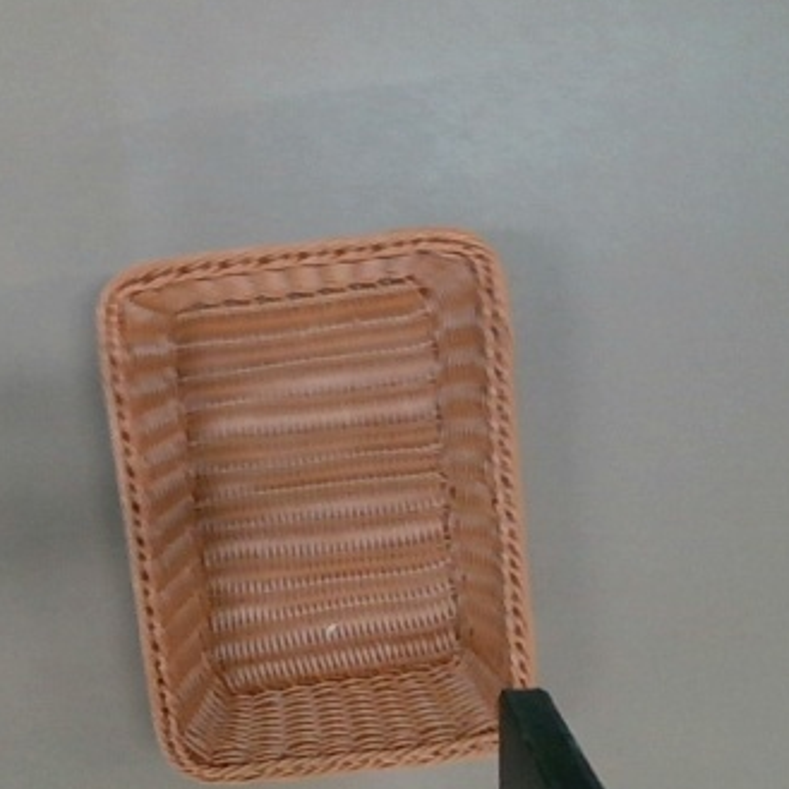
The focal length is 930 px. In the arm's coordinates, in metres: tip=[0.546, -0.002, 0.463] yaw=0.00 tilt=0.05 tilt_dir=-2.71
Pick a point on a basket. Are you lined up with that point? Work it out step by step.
Basket: at (312, 396)
Going straight down, the gripper lands at: (297, 371)
Offset right in the image ~ 0.009 m
Offset up in the image ~ -0.016 m
Image right, in the arm's axes = (cos(yaw), sin(yaw)) = (cos(0.00), sin(0.00)) = (1.000, 0.000)
Image up, in the arm's axes = (-sin(yaw), cos(yaw)) = (0.000, 1.000)
Move = offset right * image right + offset up * image up = 0.009 * (1.000, 0.000) + (-0.016) * (0.000, 1.000) = (0.009, -0.016) m
New position = tip + move = (0.546, -0.002) + (0.009, -0.016) = (0.555, -0.018) m
Distance to move = sqrt(0.009**2 + (-0.016)**2) = 0.018 m
Lined up (within 0.02 m)? 0.018 < 0.02, so yes
